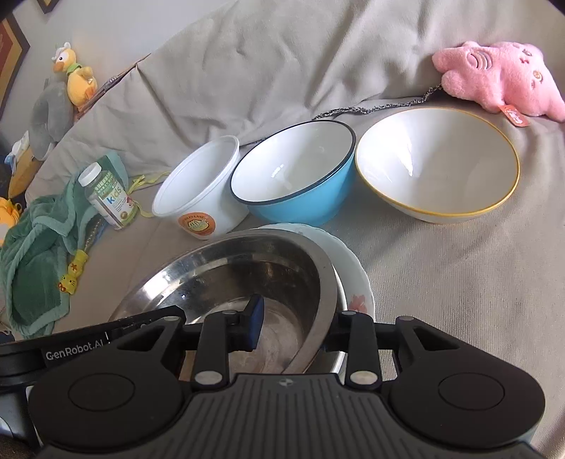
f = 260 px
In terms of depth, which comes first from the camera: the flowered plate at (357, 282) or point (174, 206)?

flowered plate at (357, 282)

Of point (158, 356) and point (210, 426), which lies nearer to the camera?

point (210, 426)

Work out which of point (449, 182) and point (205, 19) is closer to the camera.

point (449, 182)

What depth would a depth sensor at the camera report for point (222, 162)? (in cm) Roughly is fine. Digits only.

36

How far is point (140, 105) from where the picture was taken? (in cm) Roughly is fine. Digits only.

49

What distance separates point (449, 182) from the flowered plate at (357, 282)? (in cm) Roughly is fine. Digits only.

16

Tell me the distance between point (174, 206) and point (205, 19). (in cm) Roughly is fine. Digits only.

36

